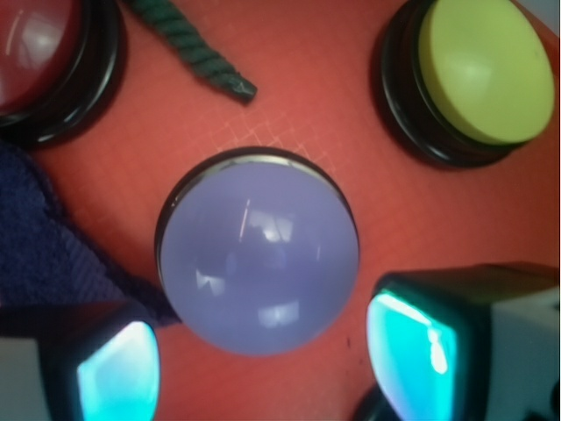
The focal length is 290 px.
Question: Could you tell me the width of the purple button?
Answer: 7.2 cm

